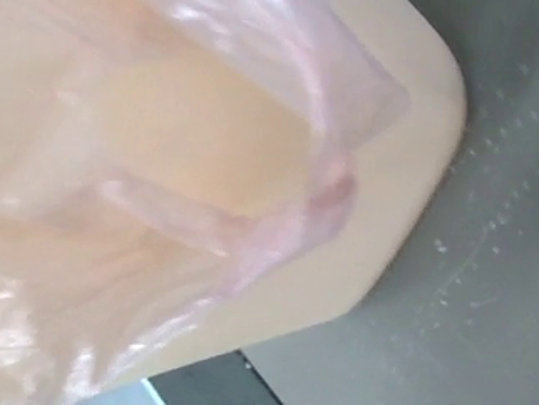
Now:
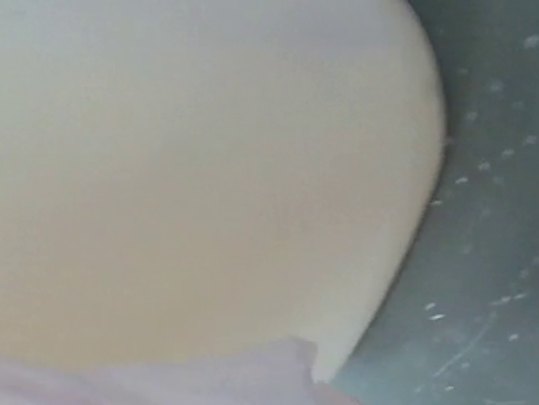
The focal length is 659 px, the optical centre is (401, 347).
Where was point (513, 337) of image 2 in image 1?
[495, 251]
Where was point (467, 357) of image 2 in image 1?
[460, 274]
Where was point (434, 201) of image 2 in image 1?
[450, 169]
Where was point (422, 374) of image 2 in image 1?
[423, 298]
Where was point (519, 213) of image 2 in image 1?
[507, 167]
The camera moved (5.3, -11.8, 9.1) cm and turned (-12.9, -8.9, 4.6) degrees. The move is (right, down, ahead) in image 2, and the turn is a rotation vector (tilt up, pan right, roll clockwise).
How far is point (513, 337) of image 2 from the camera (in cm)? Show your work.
In image 1: (495, 251)
Lens distortion: small
Corrected for the turn = (495, 251) rotated by (12.9, 8.9, -4.6) degrees = (597, 72)
Shift in y = 72 − 337 = -265 px
Pixels from centre = 72 − 347 = -275 px
Depth = (focal length × move down − pixels from centre × move ahead) / shift = (659 × (-11.8) − (-275) × 9.1) / (-265) = (-7776.2 − (-2502.5)) / (-265) = -5273.7 / (-265) = 19.9 cm
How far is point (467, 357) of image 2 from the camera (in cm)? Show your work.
In image 1: (460, 274)
Lens distortion: small
Corrected for the turn = (460, 274) rotated by (12.9, 8.9, -4.6) degrees = (559, 104)
Shift in y = 104 − 357 = -253 px
Pixels from centre = 104 − 347 = -243 px
Depth = (focal length × move down − pixels from centre × move ahead) / shift = (659 × (-11.8) − (-243) × 9.1) / (-253) = (-7776.2 − (-2211.3)) / (-253) = -5564.9 / (-253) = 22.0 cm
